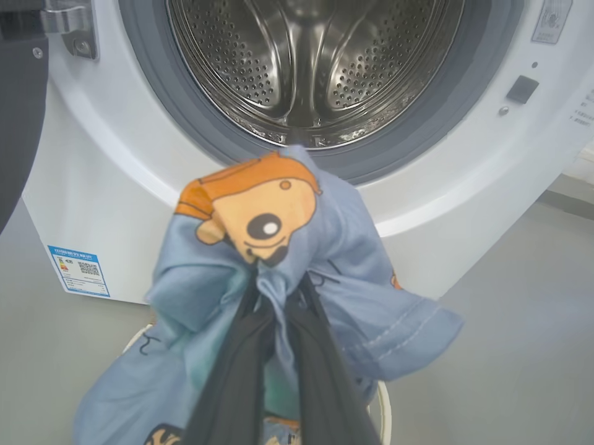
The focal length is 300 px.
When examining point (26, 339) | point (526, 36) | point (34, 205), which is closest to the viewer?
point (526, 36)

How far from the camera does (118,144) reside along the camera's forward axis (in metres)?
0.299

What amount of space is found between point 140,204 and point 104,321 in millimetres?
241

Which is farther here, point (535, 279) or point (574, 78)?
point (535, 279)

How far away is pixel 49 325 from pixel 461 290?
811 millimetres

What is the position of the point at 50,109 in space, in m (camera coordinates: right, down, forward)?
(-0.225, -0.103, 0.263)

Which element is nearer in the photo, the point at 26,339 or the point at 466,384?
the point at 26,339

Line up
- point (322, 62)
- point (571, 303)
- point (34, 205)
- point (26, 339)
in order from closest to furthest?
point (34, 205), point (26, 339), point (322, 62), point (571, 303)

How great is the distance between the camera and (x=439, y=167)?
0.334m

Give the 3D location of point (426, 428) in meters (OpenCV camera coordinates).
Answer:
(0.200, 0.320, 0.480)

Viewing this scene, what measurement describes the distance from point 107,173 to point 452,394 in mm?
622

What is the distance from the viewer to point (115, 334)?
1.477ft

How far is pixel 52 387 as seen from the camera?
379 millimetres

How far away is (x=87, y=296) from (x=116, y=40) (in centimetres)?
40.4

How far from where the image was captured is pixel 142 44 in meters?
0.241

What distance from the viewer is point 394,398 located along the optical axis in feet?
1.646

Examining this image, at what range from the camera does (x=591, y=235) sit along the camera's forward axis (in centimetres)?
117.5

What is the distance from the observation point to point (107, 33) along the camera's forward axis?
237 millimetres

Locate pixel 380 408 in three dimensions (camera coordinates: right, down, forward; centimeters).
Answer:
(9.3, 20.8, 34.6)

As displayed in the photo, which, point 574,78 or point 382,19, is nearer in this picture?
point 574,78

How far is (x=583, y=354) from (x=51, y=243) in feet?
3.464

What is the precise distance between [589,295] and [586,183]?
2.707 feet

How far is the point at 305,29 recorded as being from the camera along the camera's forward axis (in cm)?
50.2
